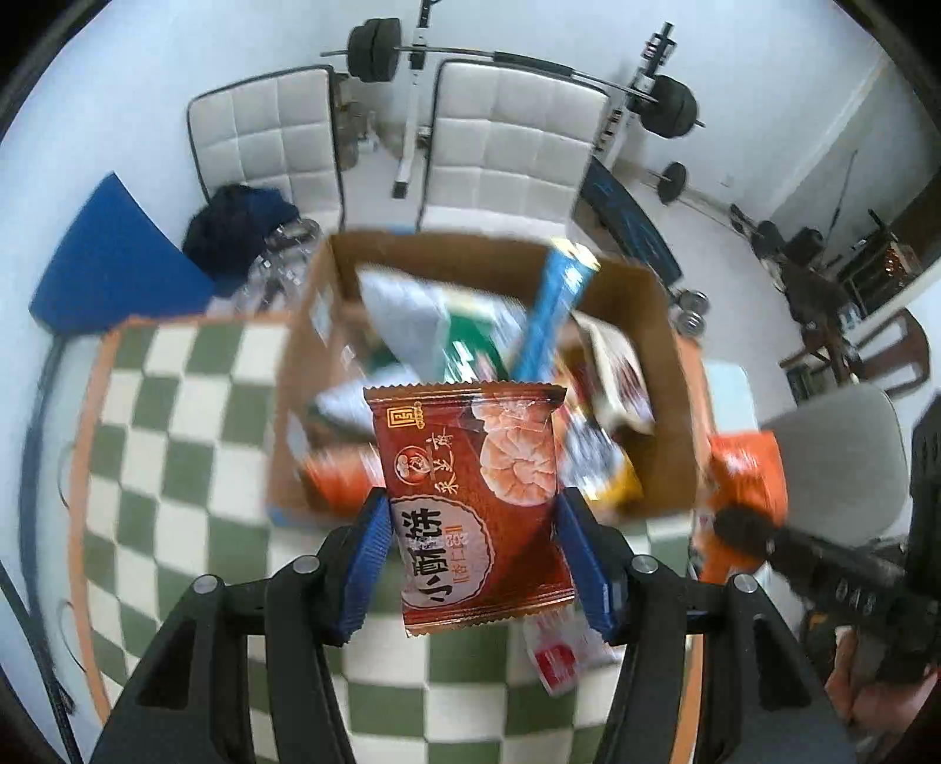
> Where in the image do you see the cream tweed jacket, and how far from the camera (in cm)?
This image doesn't seem to have a cream tweed jacket in it.
